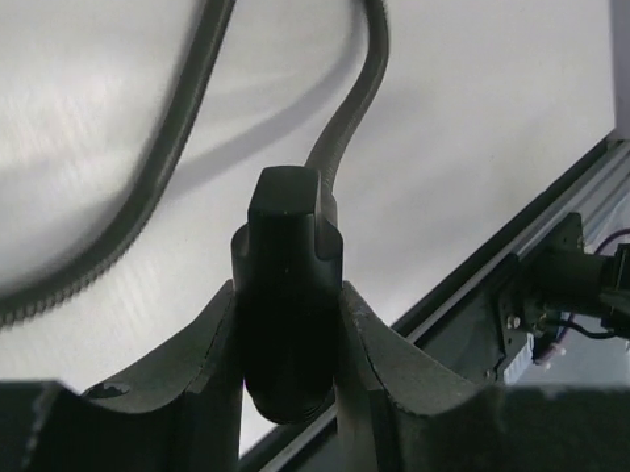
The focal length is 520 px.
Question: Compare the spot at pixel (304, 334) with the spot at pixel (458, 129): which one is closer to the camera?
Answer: spot at pixel (304, 334)

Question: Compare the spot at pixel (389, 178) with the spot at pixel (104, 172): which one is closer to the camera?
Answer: spot at pixel (104, 172)

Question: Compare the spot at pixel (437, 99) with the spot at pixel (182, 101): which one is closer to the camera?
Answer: spot at pixel (182, 101)

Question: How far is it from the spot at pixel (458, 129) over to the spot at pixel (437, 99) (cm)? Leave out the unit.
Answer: 3.7

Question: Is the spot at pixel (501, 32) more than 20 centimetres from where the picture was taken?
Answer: yes

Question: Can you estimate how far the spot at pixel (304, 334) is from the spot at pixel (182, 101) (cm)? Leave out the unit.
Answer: 16.6

